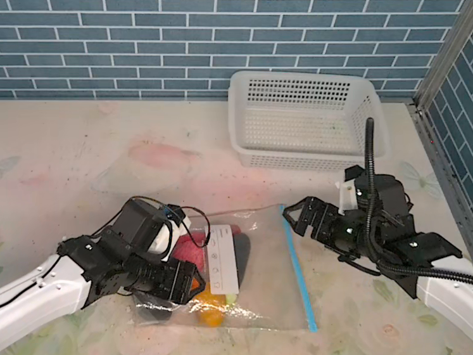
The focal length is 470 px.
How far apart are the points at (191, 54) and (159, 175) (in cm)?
31.2
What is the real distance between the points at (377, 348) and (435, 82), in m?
0.71
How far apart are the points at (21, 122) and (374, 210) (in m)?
0.88
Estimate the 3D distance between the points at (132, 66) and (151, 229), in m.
0.61
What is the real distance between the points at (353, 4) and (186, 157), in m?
0.52
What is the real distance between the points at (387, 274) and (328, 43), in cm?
66.4
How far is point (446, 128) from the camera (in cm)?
118.5
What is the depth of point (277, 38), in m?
1.12
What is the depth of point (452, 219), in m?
1.02
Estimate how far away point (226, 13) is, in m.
1.07
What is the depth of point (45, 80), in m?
1.23
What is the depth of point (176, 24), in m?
1.08
